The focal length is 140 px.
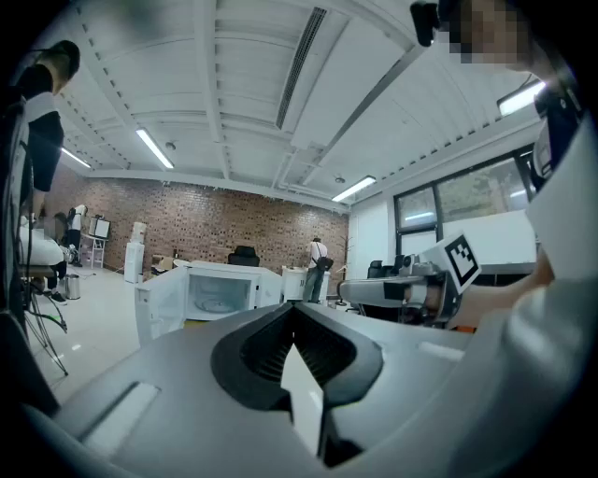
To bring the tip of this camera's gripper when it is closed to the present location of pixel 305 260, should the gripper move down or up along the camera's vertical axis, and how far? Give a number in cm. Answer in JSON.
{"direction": "down", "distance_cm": 54.0}

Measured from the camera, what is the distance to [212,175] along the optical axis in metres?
3.066

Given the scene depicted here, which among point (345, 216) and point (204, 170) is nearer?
point (204, 170)

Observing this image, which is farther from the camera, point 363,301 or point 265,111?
point 265,111

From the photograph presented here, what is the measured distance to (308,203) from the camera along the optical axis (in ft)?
12.259

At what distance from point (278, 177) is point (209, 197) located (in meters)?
1.735

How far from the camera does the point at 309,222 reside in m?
3.744

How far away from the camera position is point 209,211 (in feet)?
9.737

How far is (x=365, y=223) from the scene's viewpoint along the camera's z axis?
3474 millimetres

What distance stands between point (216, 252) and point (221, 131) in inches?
96.19

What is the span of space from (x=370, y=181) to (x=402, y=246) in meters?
1.635

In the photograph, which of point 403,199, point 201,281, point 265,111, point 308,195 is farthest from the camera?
point 308,195

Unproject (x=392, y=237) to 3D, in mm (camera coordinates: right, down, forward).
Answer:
(2156, 14, 2808)

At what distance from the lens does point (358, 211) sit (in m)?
3.795

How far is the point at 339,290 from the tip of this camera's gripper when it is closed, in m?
0.084

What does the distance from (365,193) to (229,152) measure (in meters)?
3.400

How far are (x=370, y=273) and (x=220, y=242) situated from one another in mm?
3455

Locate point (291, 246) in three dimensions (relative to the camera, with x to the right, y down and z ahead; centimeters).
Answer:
(-14.6, 22.6, 350.1)

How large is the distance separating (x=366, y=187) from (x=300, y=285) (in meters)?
2.995

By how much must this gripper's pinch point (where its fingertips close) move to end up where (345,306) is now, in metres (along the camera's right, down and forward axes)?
(1.178, 1.662, 3.039)

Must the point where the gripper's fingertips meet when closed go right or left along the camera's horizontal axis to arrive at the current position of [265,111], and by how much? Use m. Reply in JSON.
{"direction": "left", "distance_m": 0.447}

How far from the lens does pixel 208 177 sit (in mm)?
3011

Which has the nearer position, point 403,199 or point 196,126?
point 196,126

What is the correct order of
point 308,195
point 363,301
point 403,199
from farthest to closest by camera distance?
point 308,195 > point 403,199 > point 363,301

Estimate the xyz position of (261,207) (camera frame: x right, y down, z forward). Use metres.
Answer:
(-0.880, -0.724, 3.374)

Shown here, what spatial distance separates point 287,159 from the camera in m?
2.581

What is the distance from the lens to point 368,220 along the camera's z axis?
3.393 m
